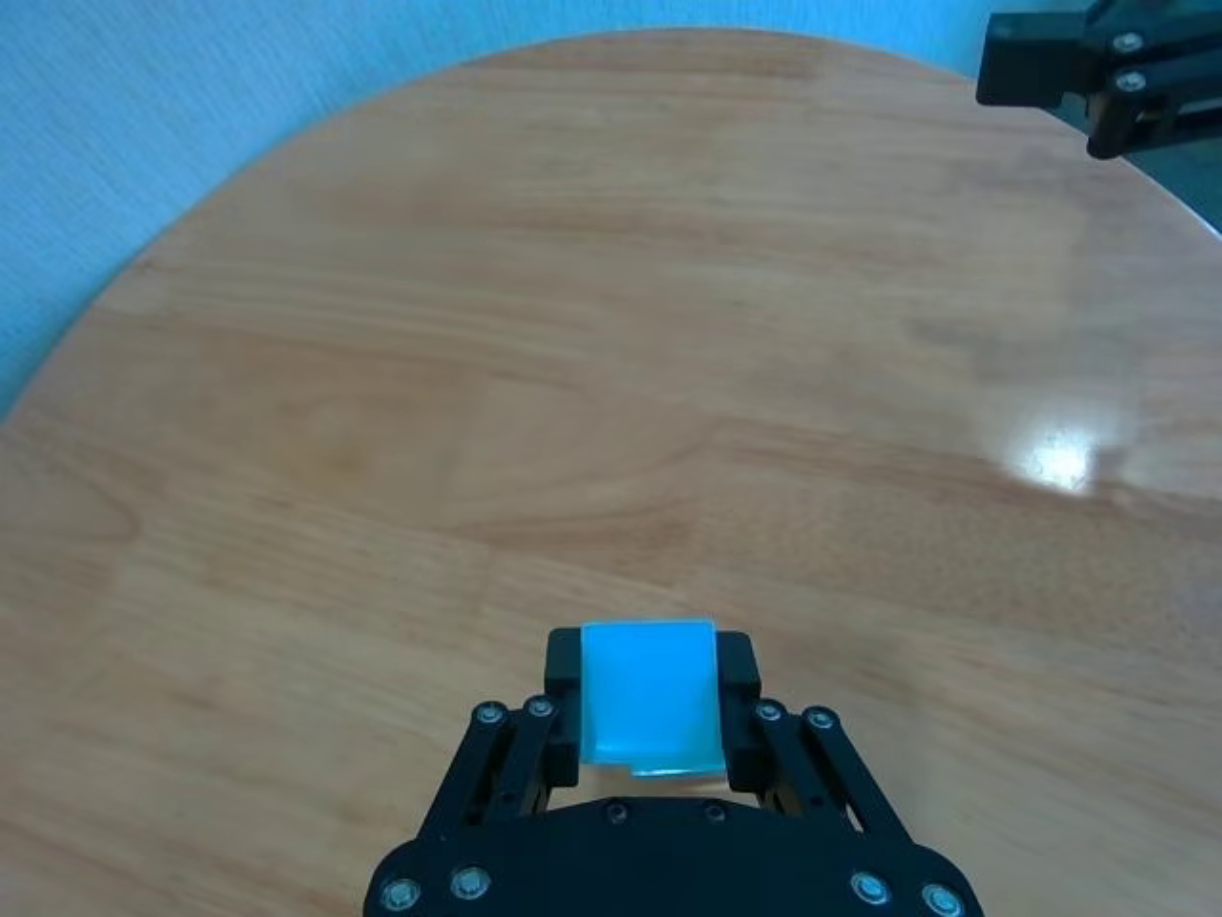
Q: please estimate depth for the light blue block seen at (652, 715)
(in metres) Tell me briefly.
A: From the lens, the light blue block seen at (652, 715) is about 0.157 metres away.
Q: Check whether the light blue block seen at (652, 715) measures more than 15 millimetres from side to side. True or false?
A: True.
